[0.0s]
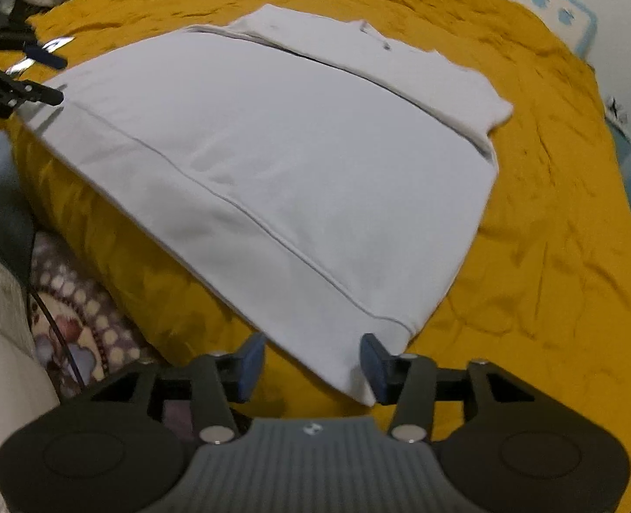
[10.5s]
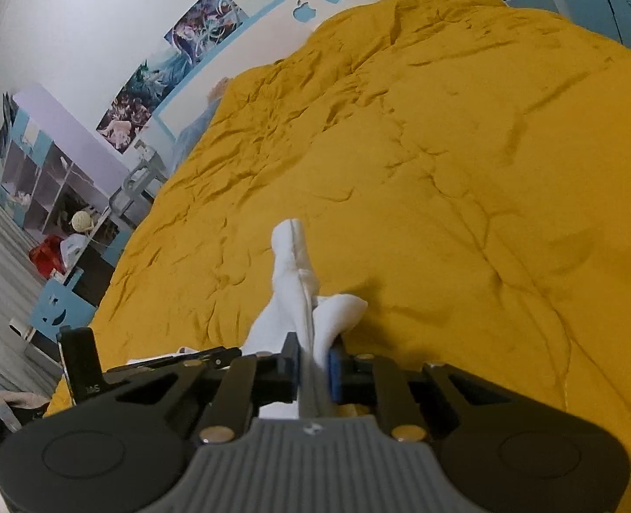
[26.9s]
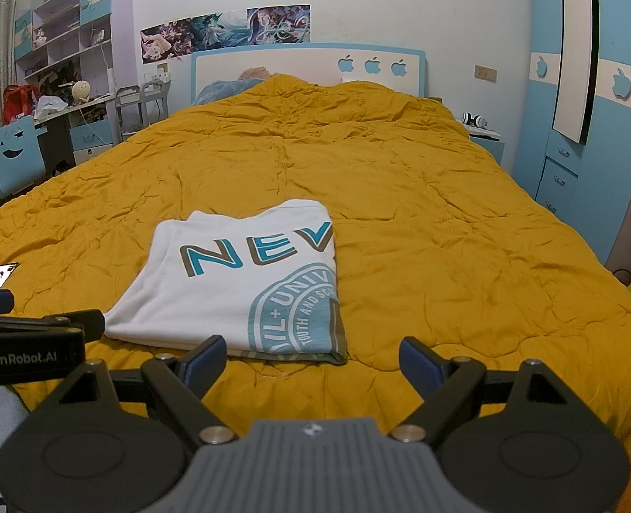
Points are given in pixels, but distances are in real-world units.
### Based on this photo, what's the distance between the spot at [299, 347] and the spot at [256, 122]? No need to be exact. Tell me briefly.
About 1384 millimetres, straight-line.

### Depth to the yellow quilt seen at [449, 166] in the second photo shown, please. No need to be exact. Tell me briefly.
It's roughly 271 millimetres from the lens.

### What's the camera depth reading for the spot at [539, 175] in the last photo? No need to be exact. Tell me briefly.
The depth is 1701 millimetres.

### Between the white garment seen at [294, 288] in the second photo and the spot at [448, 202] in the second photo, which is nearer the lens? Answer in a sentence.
That's the white garment seen at [294, 288] in the second photo.

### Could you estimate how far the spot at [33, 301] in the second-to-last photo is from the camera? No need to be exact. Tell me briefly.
It's roughly 2107 millimetres from the lens.

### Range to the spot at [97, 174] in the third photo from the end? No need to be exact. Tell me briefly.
I'd say 205 millimetres.

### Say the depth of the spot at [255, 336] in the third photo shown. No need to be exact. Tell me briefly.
287 millimetres or so.

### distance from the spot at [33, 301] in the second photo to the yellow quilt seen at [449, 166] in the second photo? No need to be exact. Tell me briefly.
It's about 3257 millimetres.

